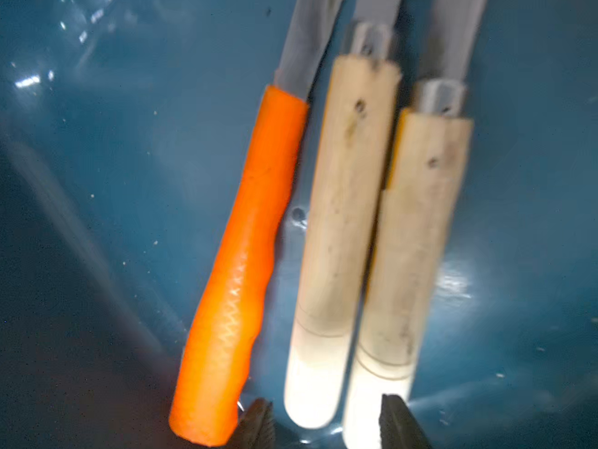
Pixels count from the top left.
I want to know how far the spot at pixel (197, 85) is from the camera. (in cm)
11.9 cm.

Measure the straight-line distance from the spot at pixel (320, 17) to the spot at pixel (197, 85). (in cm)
5.0 cm.

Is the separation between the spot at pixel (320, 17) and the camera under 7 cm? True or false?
False.

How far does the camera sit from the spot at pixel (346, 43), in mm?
96 mm.

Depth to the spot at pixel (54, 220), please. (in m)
0.144 m.

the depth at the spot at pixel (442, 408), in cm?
12.8 cm.

